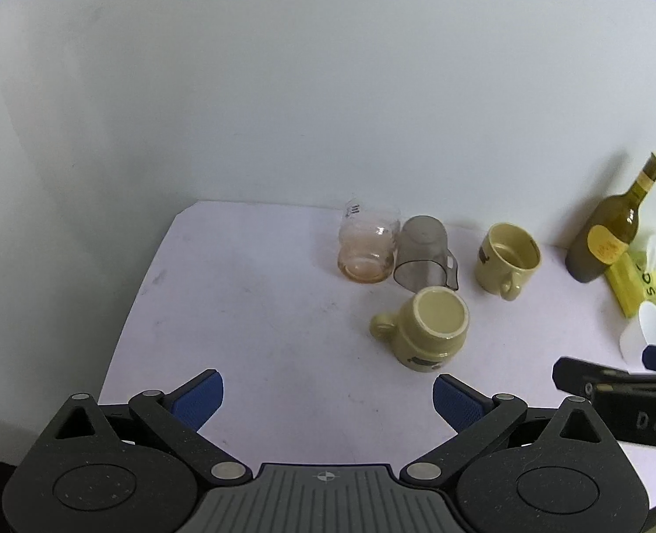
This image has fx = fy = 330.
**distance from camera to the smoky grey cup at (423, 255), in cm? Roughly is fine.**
about 44 cm

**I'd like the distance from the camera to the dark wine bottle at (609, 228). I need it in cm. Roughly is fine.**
about 40 cm

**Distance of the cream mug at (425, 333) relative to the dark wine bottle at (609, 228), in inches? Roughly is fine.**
about 16 in

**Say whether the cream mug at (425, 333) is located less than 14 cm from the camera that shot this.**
no

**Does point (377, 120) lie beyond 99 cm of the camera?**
no

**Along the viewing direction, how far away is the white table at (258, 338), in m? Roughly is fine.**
about 0.40 m

